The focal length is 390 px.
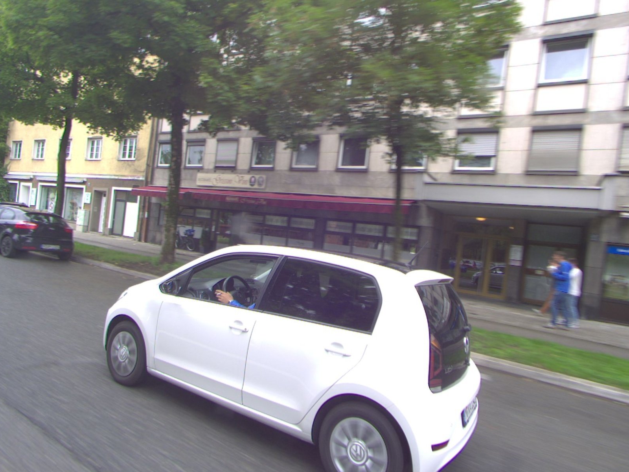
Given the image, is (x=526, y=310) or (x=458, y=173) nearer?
(x=526, y=310)

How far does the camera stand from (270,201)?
644 inches

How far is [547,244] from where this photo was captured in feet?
45.7

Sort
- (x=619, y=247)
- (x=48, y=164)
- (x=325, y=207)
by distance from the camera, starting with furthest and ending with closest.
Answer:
(x=48, y=164)
(x=325, y=207)
(x=619, y=247)

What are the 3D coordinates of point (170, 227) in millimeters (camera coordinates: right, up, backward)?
(-4350, 256, -11892)

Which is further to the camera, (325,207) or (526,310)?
(325,207)

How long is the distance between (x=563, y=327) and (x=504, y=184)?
513 centimetres

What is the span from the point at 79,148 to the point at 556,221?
91.0ft

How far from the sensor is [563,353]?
22.0ft

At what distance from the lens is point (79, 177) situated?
25998 mm

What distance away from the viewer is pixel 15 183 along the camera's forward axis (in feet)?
101

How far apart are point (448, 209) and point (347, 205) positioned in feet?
11.9

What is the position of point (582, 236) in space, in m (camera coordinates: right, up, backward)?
(9.42, -0.02, -13.42)

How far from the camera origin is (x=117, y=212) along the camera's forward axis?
2405 cm

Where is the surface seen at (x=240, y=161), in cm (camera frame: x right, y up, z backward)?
(-351, 339, -1868)

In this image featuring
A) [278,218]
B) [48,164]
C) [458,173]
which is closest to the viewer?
[458,173]

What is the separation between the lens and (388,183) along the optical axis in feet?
48.3

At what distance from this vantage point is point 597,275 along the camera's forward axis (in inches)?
439

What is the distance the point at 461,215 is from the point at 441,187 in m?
3.07

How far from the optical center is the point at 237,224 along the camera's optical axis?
1861cm

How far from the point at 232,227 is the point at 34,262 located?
8794mm

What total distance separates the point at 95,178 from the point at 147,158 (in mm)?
5350
